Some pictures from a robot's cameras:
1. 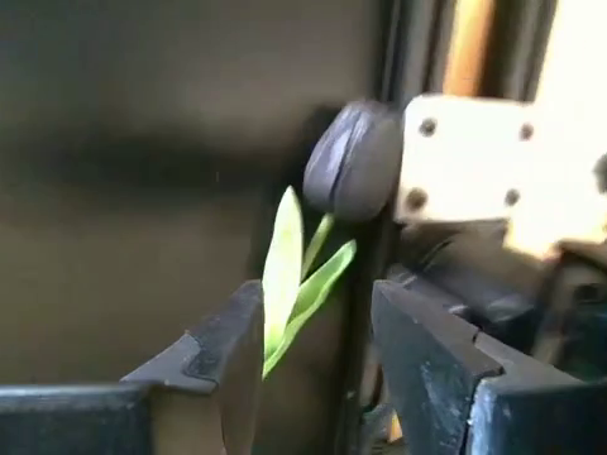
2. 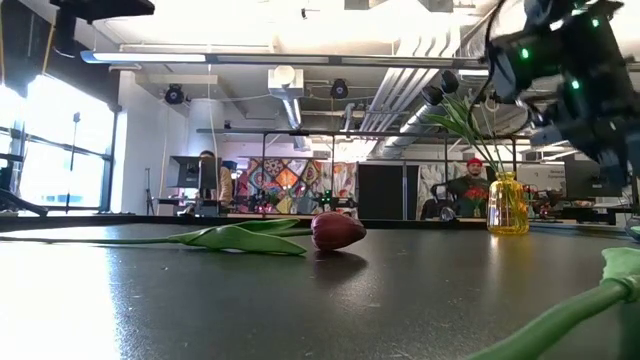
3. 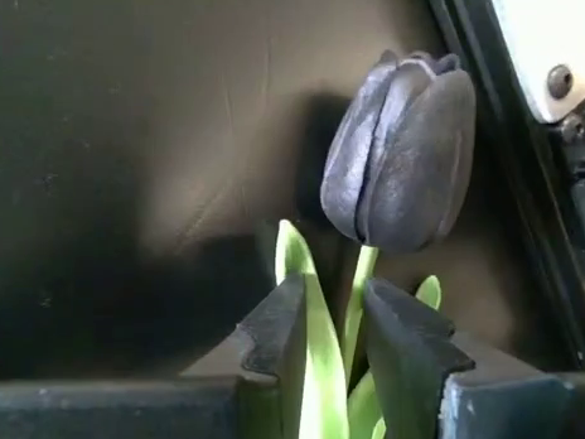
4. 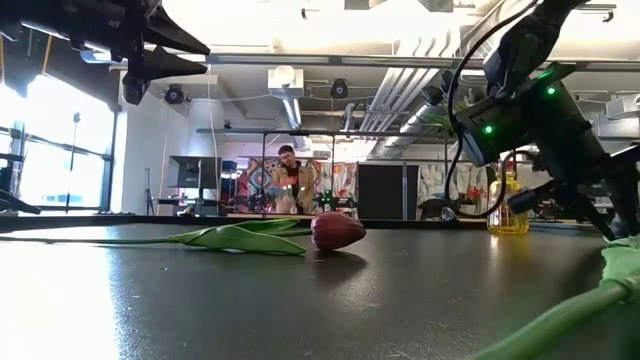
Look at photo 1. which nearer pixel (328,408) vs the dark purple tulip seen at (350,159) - the dark purple tulip seen at (350,159)
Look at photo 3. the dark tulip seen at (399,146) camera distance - 88 mm
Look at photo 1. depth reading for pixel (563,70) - 198 mm
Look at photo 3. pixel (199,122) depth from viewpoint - 97 mm
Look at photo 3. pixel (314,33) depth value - 106 mm
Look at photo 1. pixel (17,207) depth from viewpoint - 140 mm
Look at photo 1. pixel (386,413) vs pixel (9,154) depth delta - 75 mm
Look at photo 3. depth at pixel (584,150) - 118 mm
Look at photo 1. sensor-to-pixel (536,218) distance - 210 mm
